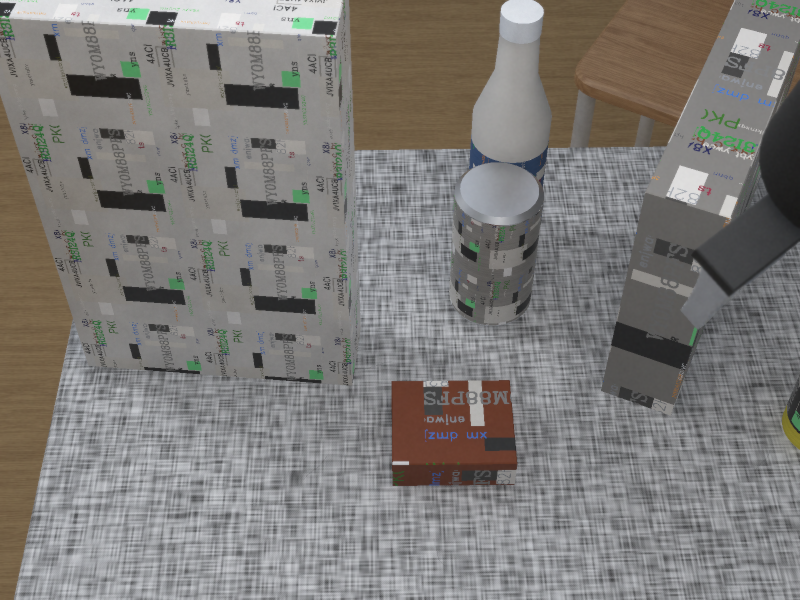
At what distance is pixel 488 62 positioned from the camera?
2520mm

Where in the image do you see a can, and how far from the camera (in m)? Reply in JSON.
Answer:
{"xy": [494, 242], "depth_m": 0.855}

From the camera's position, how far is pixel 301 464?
0.848 meters

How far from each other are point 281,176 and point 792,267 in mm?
471

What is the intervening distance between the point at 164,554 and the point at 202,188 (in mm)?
253

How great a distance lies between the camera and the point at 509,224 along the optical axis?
2.761ft

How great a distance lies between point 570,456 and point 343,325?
0.191 meters

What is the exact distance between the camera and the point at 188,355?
2.897ft

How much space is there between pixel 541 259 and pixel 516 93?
0.575ft

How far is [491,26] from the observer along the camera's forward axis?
260.3 cm

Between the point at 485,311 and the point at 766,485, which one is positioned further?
the point at 485,311

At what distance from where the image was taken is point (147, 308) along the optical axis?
2.772 feet

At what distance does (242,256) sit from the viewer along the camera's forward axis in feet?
2.602

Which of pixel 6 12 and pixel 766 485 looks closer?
pixel 6 12

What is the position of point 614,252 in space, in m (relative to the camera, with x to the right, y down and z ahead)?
(0.180, -0.040, 0.986)

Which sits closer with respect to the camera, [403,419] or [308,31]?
[308,31]

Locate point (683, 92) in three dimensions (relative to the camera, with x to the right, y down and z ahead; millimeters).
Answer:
(420, -308, 1738)

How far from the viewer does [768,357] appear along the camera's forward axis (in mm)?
913
